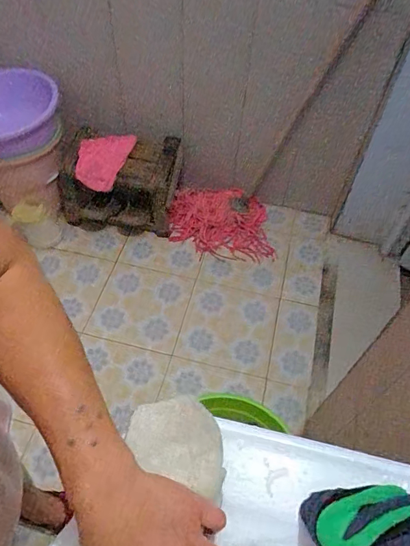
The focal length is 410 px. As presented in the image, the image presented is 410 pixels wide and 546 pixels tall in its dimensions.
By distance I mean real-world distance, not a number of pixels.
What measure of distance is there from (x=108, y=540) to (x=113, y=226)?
1.33 m

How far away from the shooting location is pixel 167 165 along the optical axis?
1443 millimetres

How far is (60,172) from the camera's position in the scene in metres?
1.47

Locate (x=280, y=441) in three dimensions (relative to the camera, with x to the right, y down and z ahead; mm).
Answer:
(72, 160, 393)

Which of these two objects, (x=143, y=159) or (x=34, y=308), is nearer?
(x=34, y=308)

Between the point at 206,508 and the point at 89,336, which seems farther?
the point at 89,336

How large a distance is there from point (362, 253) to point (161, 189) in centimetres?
73.9

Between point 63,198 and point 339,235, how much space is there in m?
1.00

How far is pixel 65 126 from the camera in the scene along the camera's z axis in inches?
55.94

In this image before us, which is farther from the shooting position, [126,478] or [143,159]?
[143,159]

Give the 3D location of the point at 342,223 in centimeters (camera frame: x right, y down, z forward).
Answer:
(48.3, -17.4, 144.5)

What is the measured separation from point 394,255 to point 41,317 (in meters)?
1.29

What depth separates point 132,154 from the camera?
1.44 meters

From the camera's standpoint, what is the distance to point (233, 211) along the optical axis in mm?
1527

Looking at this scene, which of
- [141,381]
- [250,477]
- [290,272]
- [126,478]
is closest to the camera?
[126,478]

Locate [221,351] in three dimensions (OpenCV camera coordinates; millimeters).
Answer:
(52, 245, 1294)

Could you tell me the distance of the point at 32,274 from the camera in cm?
33.1

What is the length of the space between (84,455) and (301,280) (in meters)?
1.23

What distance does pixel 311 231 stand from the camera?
59.16 inches

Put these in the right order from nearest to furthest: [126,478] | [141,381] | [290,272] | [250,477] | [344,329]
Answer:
[126,478] → [141,381] → [250,477] → [344,329] → [290,272]

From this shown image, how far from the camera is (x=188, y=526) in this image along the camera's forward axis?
307 mm

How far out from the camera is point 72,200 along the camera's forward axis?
1.51 metres

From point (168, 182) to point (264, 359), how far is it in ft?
2.27
